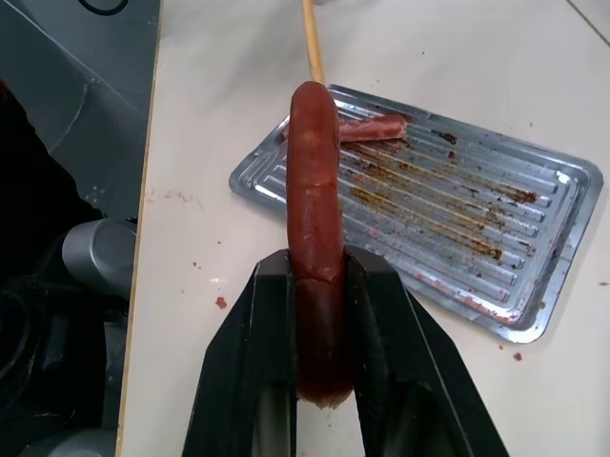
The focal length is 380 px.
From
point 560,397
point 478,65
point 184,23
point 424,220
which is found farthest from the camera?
point 184,23

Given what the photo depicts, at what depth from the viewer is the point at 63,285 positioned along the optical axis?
1.265 feet

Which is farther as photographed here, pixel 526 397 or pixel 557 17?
pixel 557 17

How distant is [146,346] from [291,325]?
207mm

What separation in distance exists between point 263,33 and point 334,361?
1.271ft

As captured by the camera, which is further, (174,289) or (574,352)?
(174,289)

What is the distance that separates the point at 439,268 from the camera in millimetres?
238

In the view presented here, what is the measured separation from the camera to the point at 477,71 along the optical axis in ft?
1.039

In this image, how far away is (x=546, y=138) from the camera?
0.274m

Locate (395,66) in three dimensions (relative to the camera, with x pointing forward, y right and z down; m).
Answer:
(0.336, 0.086, -0.143)

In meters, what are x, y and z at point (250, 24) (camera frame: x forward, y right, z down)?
(0.401, -0.053, -0.216)

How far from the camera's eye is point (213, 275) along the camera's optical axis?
0.262m

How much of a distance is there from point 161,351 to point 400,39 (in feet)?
1.097

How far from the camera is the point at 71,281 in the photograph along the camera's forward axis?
39.9 centimetres

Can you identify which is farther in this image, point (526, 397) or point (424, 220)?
point (424, 220)

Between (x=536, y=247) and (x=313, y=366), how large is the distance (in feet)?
0.691

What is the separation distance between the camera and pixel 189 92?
36.2 centimetres

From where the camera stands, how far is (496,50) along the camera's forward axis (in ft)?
1.066

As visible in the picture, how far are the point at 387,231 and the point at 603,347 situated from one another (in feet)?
0.443

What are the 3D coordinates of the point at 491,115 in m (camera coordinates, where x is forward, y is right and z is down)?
(0.293, 0.151, -0.086)

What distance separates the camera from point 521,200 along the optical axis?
248 mm

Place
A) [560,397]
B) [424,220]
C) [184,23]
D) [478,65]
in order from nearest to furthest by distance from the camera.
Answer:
[560,397], [424,220], [478,65], [184,23]
